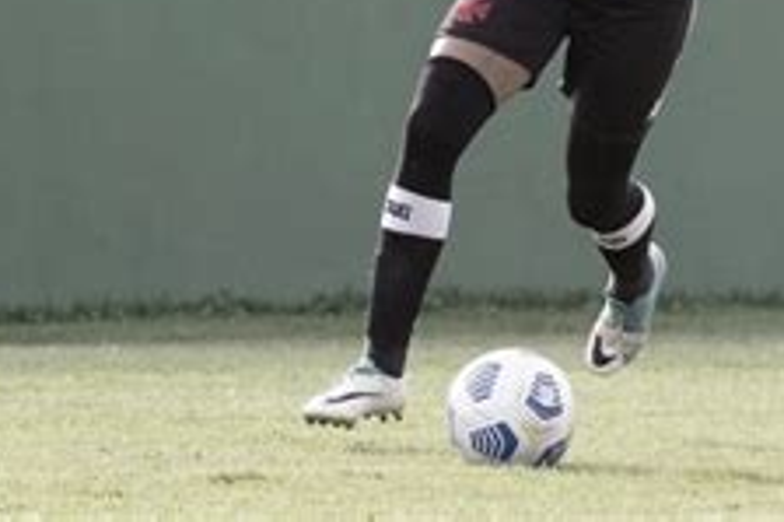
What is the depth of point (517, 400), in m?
16.250
